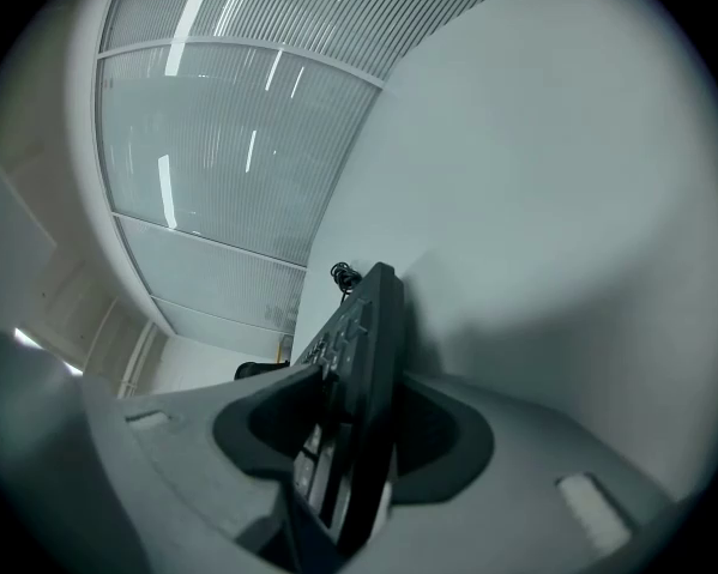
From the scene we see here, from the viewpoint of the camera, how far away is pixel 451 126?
0.448 feet

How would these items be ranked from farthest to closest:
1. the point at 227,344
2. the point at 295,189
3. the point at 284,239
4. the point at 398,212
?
the point at 227,344 > the point at 284,239 > the point at 295,189 > the point at 398,212

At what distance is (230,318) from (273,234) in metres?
1.319

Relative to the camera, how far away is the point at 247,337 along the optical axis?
2073mm

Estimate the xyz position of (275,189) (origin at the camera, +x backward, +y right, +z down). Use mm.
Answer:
(-786, -421, -488)

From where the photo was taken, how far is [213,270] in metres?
1.163

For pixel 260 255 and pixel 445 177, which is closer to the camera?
pixel 445 177

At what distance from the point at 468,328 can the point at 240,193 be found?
108.6 cm

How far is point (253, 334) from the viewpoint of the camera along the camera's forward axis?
2.005 m

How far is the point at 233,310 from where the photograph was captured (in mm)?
1598

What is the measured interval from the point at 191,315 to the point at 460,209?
261.3 cm

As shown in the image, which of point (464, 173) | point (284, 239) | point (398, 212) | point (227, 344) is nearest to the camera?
point (464, 173)

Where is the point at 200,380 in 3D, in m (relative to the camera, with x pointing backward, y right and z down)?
(-2.092, -2.437, 1.502)

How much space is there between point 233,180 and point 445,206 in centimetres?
102.1

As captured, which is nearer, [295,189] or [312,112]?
[312,112]

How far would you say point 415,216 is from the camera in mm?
173

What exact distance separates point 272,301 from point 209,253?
0.656 m

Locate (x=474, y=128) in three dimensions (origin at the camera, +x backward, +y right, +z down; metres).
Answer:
(-0.110, 0.102, -0.135)

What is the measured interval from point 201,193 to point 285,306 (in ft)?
3.608

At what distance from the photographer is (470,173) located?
0.113 metres

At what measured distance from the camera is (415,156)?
0.191 metres

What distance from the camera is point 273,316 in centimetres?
168.8

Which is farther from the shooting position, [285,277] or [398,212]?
[285,277]
